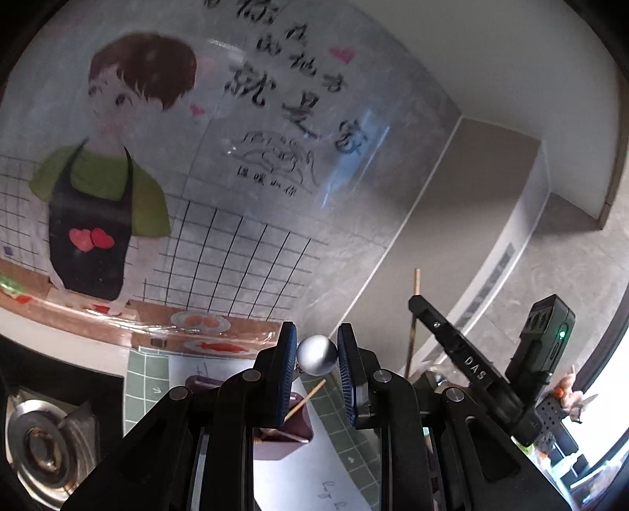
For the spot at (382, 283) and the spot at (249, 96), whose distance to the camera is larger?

the spot at (382, 283)

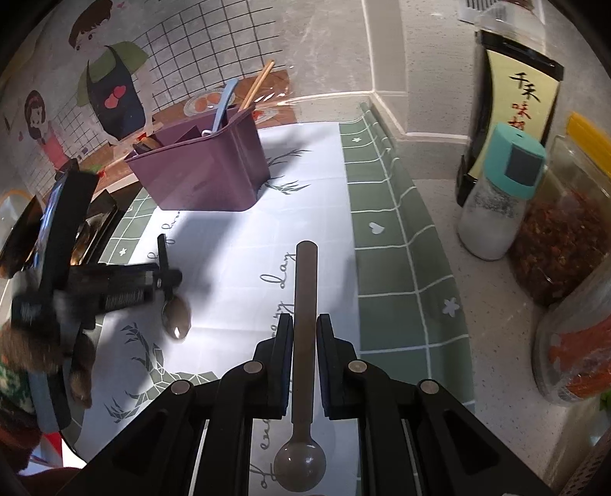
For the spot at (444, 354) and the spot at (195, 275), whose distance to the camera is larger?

the spot at (195, 275)

